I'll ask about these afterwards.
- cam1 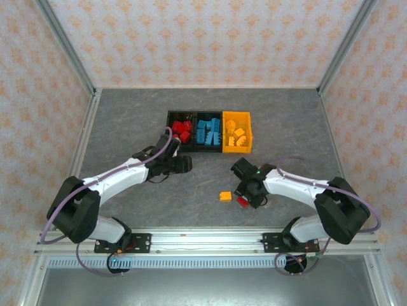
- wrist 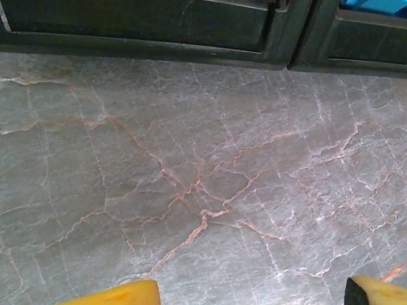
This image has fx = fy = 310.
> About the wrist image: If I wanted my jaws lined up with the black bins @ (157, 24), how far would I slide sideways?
About 0.035 metres to the left, I think.
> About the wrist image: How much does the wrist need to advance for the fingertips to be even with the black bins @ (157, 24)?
Approx. 0.057 metres.
